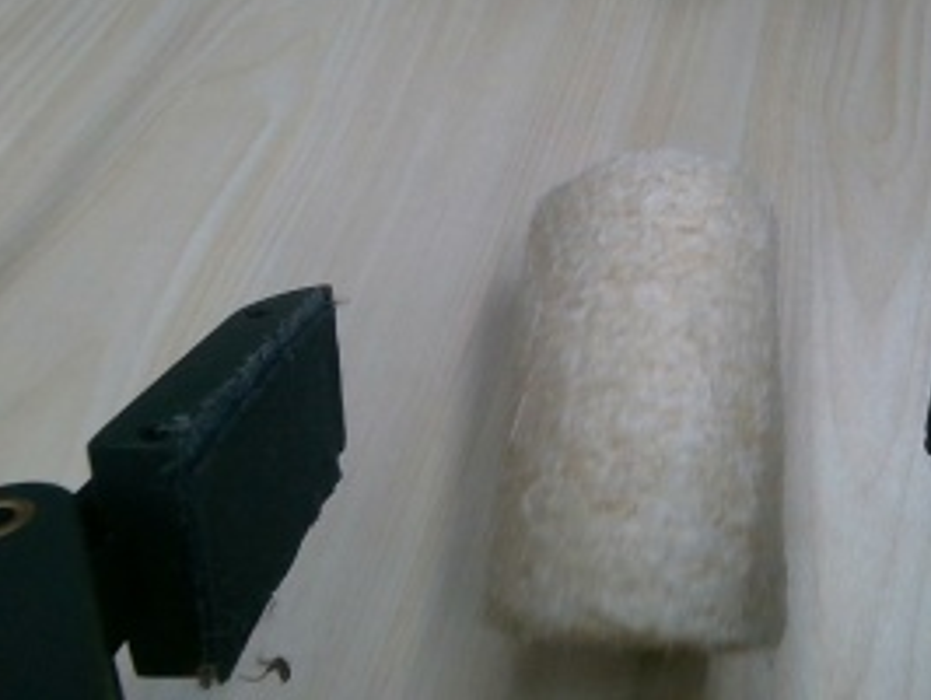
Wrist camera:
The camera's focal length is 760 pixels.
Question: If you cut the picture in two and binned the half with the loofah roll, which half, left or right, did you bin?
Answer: Right

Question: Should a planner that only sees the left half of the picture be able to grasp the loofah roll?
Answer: No

